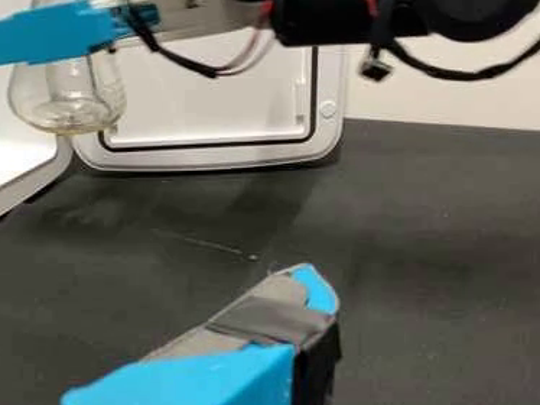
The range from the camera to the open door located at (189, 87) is 61.4 cm.
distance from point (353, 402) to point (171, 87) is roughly 37.1 cm
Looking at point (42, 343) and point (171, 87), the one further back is point (171, 87).
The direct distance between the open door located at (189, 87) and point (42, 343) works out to 30.7 cm.
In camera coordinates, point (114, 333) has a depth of 39.7 cm.
